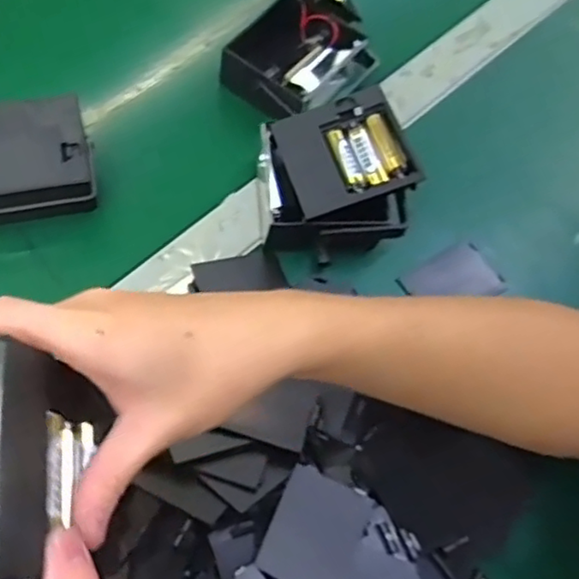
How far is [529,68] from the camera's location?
0.68 metres

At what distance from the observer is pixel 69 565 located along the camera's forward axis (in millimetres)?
222

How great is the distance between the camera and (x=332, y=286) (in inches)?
18.05

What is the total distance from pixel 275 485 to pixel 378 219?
0.18 meters

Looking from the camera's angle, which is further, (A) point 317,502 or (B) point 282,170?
(B) point 282,170

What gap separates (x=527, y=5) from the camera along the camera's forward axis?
1.964ft

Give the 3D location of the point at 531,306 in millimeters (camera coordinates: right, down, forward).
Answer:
(115, 8, 357)

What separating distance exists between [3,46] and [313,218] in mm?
420

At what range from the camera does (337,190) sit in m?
0.44

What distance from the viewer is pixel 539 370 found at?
35.1cm

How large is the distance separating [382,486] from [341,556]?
5.0 cm

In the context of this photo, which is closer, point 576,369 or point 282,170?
point 576,369

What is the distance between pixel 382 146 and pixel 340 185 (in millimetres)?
40

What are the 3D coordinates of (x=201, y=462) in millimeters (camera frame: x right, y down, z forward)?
(-54, 101, 372)

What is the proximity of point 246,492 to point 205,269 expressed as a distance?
0.516 ft

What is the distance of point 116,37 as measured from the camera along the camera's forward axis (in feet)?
2.12

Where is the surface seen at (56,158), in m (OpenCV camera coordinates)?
(-0.170, -0.095, 0.438)

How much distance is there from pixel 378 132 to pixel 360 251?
3.23 inches

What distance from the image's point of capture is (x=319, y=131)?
0.45 metres

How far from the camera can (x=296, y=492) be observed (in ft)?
1.21
